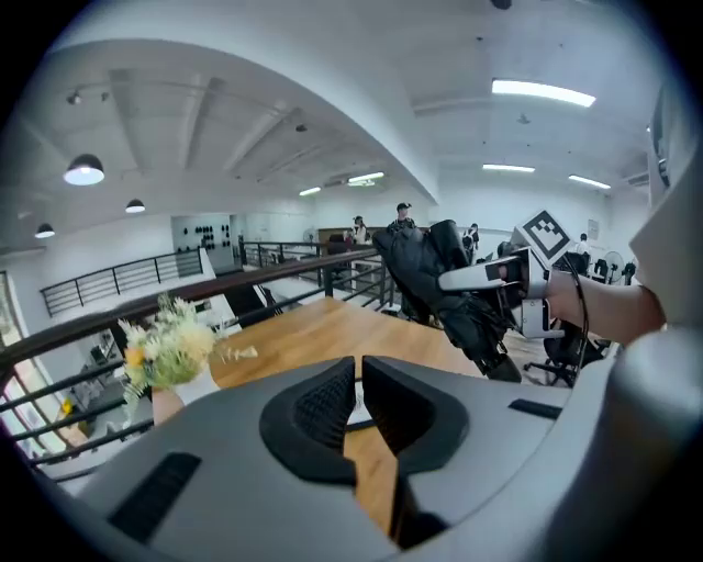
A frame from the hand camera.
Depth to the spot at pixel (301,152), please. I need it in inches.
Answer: 145.9in.
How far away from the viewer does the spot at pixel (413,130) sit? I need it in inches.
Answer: 87.5in.
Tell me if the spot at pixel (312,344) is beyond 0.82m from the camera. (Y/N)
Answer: N.
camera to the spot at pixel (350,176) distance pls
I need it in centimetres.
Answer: 535.3cm.
